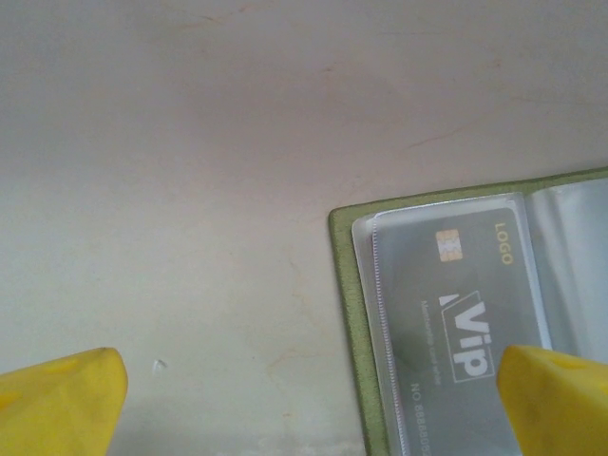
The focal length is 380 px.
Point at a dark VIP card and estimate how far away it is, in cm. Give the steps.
Location: (454, 280)
Edges: (393, 346), (538, 327)
Size in the image = sqrt((538 - 393)^2 + (346 - 327)^2) = 146 px
True size ≈ 5.4 cm
Depth = focal length * true size / size in the image = 380 * 5.4 / 146 = 14.1 cm
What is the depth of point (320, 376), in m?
0.139
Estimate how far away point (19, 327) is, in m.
0.134
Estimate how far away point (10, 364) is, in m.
0.132
